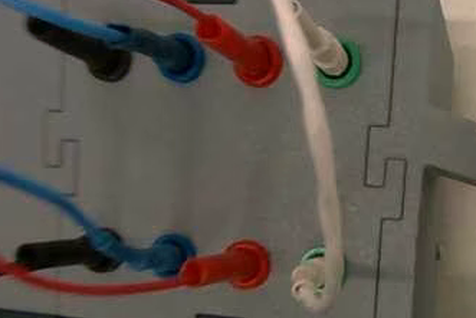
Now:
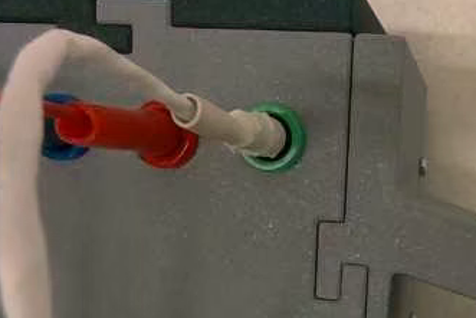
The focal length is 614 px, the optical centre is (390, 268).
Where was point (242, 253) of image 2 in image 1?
[310, 152]
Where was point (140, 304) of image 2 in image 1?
[230, 193]
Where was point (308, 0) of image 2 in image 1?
out of view
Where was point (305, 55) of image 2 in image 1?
[363, 2]
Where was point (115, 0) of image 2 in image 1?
out of view
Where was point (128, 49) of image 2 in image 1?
[233, 1]
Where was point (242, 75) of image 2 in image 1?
[316, 18]
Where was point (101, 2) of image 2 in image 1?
out of view
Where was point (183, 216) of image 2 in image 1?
[267, 124]
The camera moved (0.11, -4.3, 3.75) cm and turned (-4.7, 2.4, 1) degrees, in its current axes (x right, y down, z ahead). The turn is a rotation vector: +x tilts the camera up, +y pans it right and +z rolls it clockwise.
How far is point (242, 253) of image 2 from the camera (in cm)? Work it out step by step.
Same point in image 1: (310, 152)
Lens distortion: small
Corrected for the turn = (310, 152) rotated by (4.7, -2.4, -1) degrees = (279, 100)
Parallax in y = 100 - 253 = -153 px
Pixels from centre = 100 - 268 = -168 px
Depth = (focal length × move down - pixels from centre × move ahead) / parallax = (614 × (-4.3) - (-168) × 3.75) / (-153) = (-2640.2 - (-630)) / (-153) = -2010.2 / (-153) = 13.1 cm
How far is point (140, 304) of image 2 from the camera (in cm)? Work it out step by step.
Same point in image 1: (230, 193)
Lens distortion: small
Corrected for the turn = (230, 193) rotated by (4.7, -2.4, -1) degrees = (198, 143)
Parallax in y = 143 - 304 = -161 px
Pixels from centre = 143 - 268 = -125 px
Depth = (focal length × move down - pixels from centre × move ahead) / parallax = (614 × (-4.3) - (-125) × 3.75) / (-161) = (-2640.2 - (-468.75)) / (-161) = -2171.45 / (-161) = 13.5 cm
